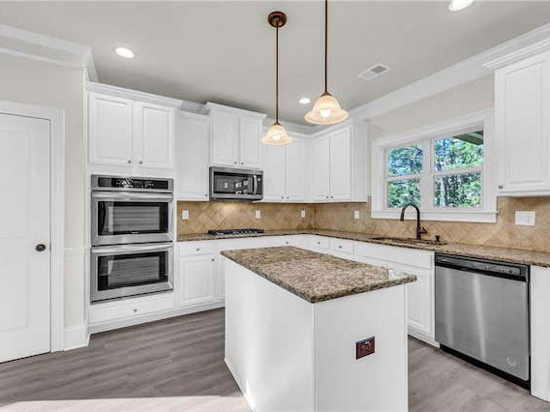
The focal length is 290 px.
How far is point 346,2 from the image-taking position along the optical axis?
2.03 m

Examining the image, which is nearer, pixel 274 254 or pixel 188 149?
pixel 274 254

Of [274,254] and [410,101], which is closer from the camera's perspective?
[274,254]

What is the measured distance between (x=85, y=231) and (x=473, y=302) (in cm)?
344

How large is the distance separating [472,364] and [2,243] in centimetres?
396

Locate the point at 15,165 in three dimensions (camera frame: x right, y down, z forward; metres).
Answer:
(-2.16, -0.33, 2.37)

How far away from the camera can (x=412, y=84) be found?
332 centimetres

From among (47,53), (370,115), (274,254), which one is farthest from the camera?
(370,115)

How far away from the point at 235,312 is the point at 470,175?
2764 mm

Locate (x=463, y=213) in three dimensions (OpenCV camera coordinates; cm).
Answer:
(192, 8, 293)

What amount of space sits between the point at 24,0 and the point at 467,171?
408 centimetres

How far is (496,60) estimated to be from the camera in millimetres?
2321

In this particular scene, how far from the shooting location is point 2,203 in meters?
2.32

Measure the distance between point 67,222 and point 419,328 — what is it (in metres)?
3.40

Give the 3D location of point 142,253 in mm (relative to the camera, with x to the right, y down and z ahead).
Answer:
(-1426, 518, 3073)

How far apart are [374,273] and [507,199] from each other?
1.99 m

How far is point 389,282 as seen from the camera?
1.34 metres

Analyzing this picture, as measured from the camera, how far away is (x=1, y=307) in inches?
91.7

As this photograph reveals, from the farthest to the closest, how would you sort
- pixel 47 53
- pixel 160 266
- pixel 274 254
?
pixel 160 266 → pixel 47 53 → pixel 274 254

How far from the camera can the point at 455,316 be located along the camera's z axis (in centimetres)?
241

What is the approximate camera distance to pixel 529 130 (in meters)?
2.22

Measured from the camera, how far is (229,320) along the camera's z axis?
221 centimetres

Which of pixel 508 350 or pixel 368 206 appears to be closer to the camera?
pixel 508 350
